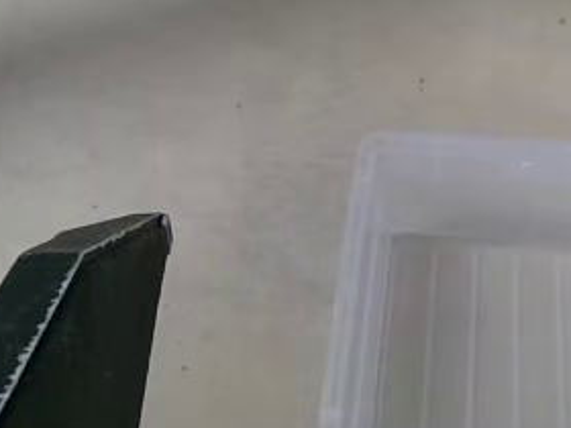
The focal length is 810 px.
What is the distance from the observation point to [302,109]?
11.57 inches

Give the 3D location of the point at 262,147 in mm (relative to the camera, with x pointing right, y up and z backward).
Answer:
(-8, 24, -287)

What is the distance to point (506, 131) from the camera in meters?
0.279

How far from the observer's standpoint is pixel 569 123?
0.278 m

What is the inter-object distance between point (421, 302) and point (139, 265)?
16.7 centimetres

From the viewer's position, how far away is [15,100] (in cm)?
31.0

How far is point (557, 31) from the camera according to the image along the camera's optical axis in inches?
11.85

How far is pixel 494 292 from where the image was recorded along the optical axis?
249 millimetres

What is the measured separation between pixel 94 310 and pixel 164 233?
0.089ft

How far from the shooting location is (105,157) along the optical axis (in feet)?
0.957

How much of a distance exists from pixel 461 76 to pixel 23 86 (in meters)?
0.167

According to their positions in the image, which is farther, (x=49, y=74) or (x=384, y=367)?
(x=49, y=74)

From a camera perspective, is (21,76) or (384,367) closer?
(384,367)

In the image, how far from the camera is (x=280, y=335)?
0.247 m

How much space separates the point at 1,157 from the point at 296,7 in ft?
0.414

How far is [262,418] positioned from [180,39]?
15.7 centimetres

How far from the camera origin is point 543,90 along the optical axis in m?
0.287

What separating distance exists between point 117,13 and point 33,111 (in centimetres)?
5.5

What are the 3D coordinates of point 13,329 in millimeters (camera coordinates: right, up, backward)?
(-22, -9, -69)

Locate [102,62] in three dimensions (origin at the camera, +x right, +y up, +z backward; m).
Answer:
(-0.070, 0.059, -0.316)
